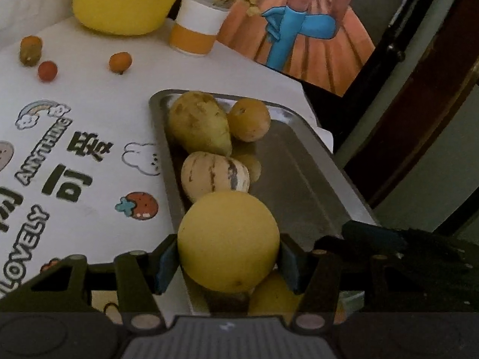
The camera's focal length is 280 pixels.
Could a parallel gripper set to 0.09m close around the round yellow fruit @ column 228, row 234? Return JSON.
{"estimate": true}
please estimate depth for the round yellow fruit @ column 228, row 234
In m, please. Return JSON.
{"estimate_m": 0.124}
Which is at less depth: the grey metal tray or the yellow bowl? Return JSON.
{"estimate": "grey metal tray"}
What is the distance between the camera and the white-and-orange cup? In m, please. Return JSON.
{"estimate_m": 0.398}
